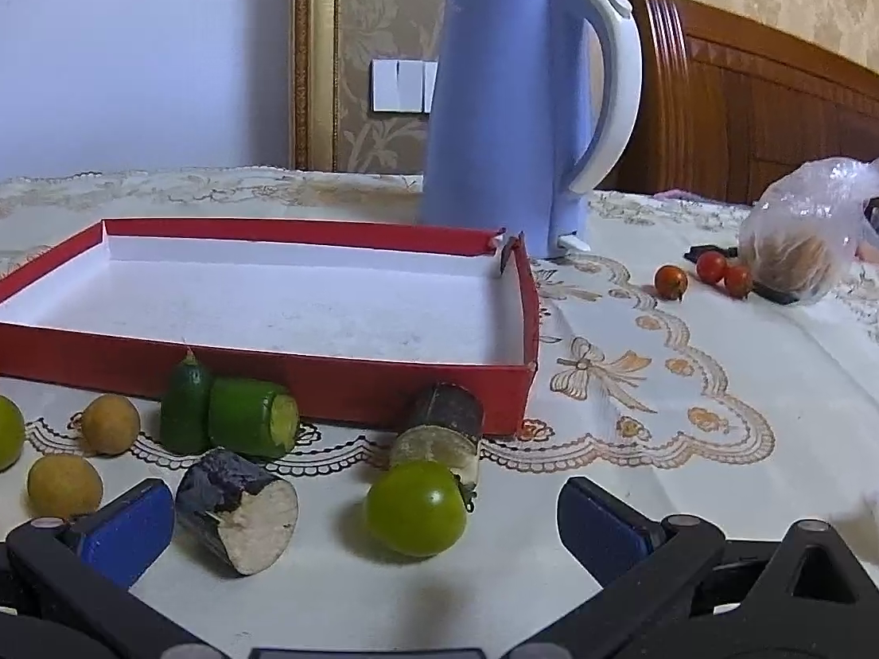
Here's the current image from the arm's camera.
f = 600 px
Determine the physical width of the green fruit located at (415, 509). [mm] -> 34 millimetres
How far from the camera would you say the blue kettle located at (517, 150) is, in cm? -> 43.4 centimetres
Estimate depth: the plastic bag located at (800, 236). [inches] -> 14.4 inches
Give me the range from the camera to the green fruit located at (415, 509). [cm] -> 18.9 centimetres
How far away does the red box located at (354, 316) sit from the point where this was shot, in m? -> 0.359 metres
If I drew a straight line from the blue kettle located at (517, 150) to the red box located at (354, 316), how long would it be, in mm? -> 196 millimetres
